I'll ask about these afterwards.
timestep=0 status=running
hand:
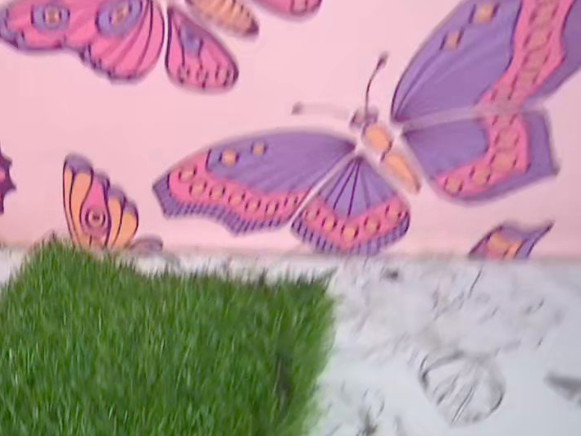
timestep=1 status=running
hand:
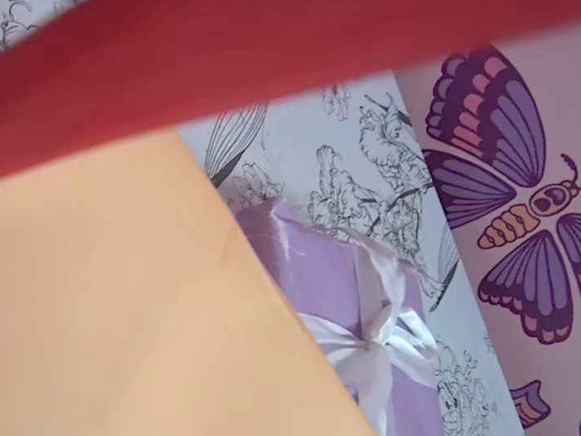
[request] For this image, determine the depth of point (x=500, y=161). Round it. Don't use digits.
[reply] sixty-seven centimetres
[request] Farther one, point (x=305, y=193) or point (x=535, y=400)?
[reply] point (x=535, y=400)
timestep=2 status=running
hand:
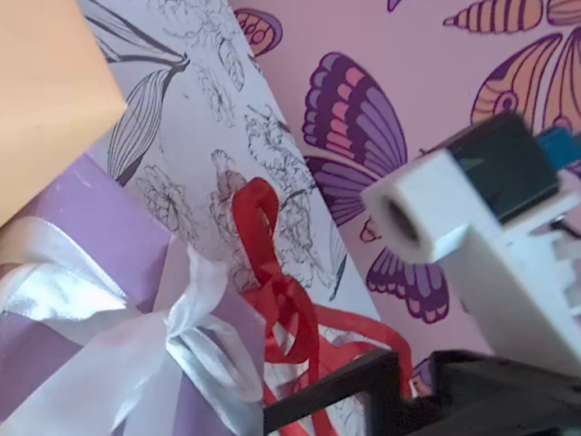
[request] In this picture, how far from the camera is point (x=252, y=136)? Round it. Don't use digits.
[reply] fifty-seven centimetres
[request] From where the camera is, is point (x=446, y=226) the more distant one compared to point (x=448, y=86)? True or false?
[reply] false
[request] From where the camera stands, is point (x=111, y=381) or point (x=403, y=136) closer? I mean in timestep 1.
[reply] point (x=111, y=381)
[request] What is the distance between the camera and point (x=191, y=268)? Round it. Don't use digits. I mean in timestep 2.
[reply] twenty-one centimetres
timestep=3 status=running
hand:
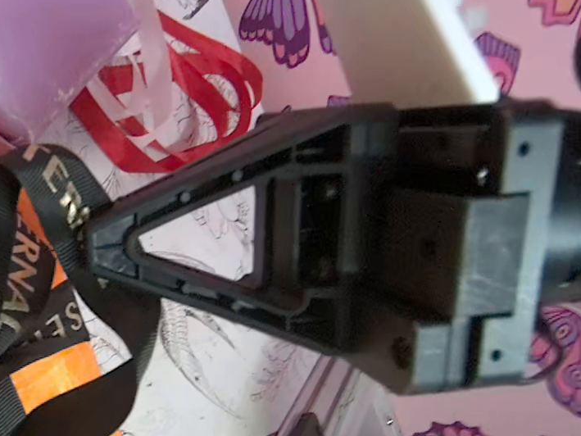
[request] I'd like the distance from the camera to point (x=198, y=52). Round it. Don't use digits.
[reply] fifty-two centimetres
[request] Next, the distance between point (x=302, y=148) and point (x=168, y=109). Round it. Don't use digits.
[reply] twenty-eight centimetres
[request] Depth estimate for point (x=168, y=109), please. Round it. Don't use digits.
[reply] forty-three centimetres
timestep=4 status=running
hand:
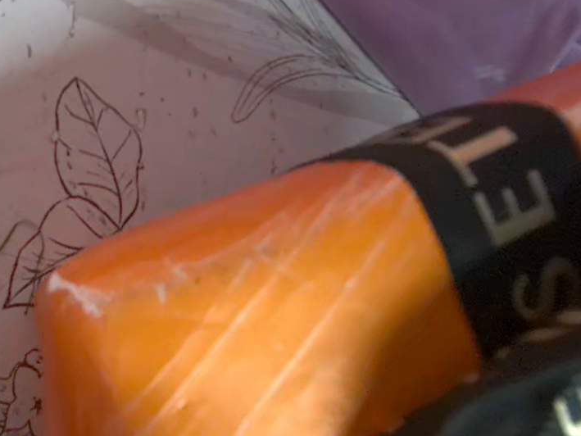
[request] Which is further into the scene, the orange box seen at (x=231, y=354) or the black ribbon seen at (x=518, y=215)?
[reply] the black ribbon
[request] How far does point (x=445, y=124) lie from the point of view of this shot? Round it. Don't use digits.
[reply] eleven centimetres
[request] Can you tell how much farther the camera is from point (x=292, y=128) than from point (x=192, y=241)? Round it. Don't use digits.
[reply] twelve centimetres
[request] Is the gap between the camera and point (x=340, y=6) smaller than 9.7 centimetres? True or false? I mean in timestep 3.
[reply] false
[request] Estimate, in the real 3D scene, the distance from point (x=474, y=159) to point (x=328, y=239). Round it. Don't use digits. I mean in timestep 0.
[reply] twelve centimetres
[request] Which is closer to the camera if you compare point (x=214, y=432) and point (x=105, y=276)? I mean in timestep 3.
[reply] point (x=105, y=276)
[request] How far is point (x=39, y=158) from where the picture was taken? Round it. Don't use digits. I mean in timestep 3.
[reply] fifteen centimetres
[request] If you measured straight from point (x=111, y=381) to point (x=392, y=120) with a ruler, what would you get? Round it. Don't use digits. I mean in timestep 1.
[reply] fifty-six centimetres
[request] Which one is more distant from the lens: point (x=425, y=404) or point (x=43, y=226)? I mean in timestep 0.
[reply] point (x=43, y=226)
